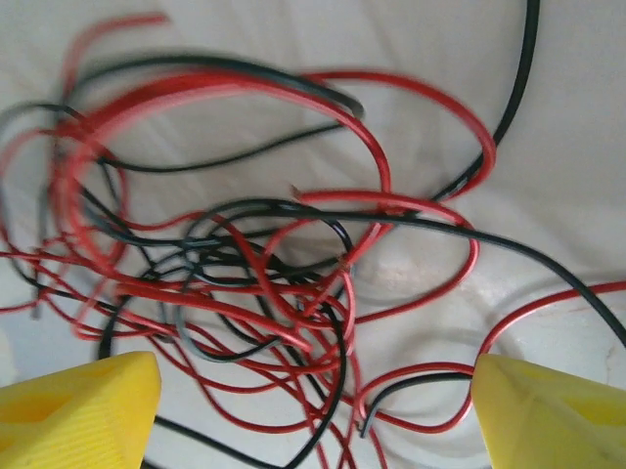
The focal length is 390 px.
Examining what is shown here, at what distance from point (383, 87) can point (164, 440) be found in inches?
11.88

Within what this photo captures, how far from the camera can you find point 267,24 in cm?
14.1

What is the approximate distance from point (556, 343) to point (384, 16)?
132mm

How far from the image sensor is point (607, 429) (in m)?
0.061

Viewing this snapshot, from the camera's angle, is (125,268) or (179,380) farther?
(179,380)

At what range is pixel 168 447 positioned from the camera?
298 mm

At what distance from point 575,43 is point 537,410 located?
100 millimetres

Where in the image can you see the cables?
(245, 263)

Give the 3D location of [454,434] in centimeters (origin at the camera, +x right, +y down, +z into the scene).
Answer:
(6.7, 9.3, 17.8)

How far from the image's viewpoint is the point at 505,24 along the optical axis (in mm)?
113

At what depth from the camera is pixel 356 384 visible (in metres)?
0.187

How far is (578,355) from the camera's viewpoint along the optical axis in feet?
0.462

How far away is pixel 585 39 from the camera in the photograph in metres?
0.107

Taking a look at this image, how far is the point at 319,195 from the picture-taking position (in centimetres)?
15.1

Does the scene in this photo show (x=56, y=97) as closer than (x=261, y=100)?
No

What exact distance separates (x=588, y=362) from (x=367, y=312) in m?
0.084

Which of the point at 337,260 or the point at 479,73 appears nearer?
the point at 479,73

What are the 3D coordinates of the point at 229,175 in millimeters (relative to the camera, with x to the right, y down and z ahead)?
(-37, -27, 174)
